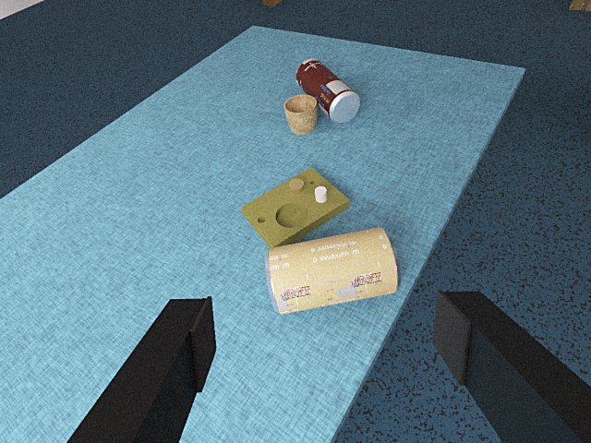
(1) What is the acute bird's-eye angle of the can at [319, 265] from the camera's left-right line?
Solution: around 8 deg
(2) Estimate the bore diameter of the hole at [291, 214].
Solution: around 4.0 cm
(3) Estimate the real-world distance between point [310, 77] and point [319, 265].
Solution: around 36.6 cm
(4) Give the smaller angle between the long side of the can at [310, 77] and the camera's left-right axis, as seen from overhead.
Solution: around 66 deg
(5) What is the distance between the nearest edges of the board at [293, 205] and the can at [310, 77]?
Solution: around 10.6 cm
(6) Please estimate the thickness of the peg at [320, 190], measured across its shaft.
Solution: around 1.4 cm
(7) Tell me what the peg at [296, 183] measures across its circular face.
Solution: around 1.9 cm
